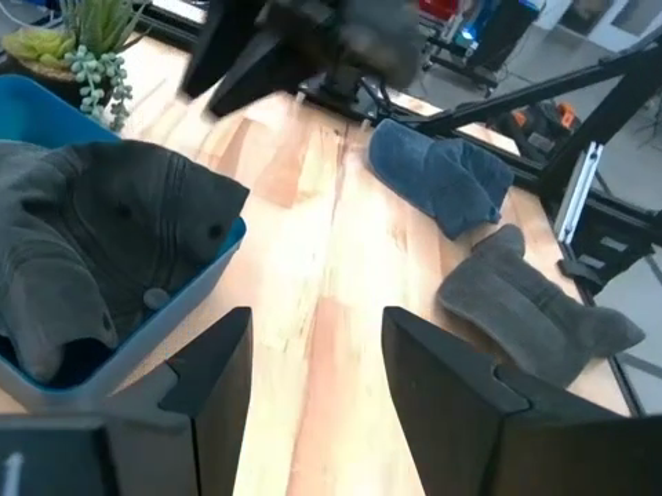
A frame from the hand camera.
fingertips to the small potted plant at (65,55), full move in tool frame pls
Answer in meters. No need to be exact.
0.21 m left, 0.09 m up, 0.36 m forward.
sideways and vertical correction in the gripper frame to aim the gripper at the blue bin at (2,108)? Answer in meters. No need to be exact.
0.26 m left, 0.04 m up.
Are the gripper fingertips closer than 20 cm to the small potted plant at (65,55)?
No.
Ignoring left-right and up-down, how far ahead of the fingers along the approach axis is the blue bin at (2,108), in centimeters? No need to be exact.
32 cm.
